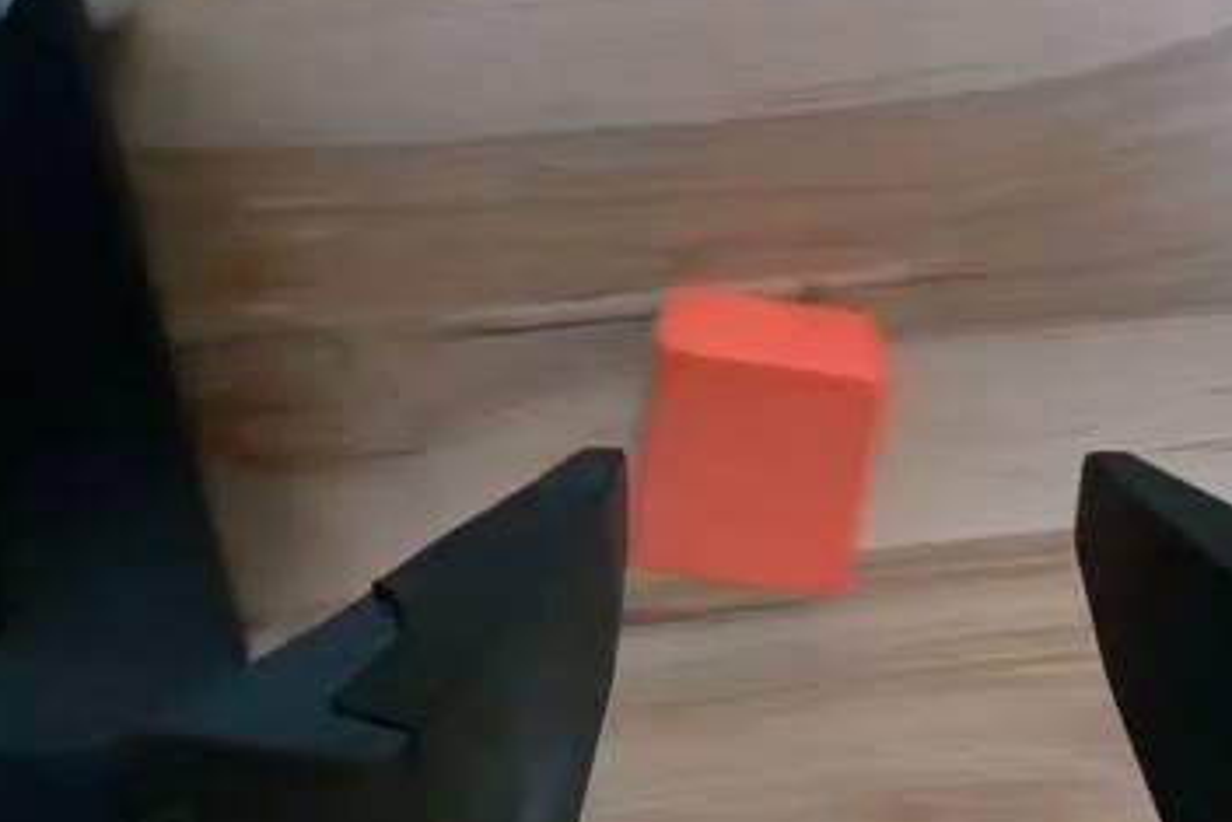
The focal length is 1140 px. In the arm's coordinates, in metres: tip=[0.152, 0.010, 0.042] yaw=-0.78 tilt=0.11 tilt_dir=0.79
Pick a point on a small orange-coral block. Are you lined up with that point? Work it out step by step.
Small orange-coral block: pixel (761, 438)
Where the gripper would land: (853, 407)
Gap right in the picture: about -0.011 m
Gap up in the picture: about -0.004 m
Picture right, in the arm's axes = (cos(yaw), sin(yaw)) = (cos(-0.78), sin(-0.78)) = (0.711, -0.703)
Picture up, in the arm's axes = (-sin(yaw), cos(yaw)) = (0.703, 0.711)
Move = gap right * picture right + gap up * picture up = -0.011 * (0.711, -0.703) + (-0.004) * (0.703, 0.711) = (-0.011, 0.005) m
Goal = tip + move = (0.152, 0.010) + (-0.011, 0.005) = (0.141, 0.015) m
Distance to move = sqrt((-0.011)^2 + 0.005^2) = 0.012 m
Lined up (within 0.02 m)? 0.012 < 0.02, so yes
